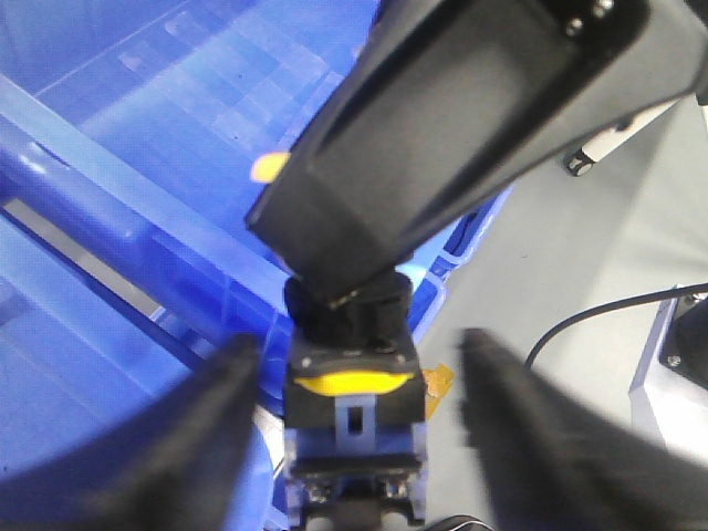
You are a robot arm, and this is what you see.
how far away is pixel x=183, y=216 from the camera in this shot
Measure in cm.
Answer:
23.9 cm from the camera.
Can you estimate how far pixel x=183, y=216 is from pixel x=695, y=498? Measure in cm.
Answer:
I get 21.2 cm.
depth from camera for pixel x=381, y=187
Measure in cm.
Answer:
About 10.6 cm.
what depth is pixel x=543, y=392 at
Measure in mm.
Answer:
Around 98 mm.
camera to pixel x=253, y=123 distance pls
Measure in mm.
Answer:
Around 491 mm.
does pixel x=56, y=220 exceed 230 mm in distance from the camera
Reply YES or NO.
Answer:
YES
